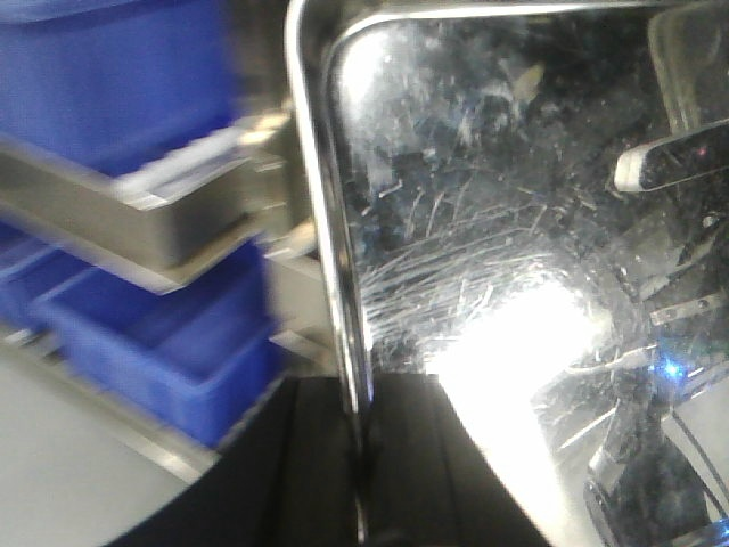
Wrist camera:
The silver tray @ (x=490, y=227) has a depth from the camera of 6.4 in.
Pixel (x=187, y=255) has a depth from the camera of 23.1 in.
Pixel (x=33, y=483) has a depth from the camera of 39.2 in.
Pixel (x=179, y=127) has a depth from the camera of 25.7 in.
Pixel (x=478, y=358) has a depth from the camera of 6.5 in.
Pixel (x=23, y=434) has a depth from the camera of 39.5 in.
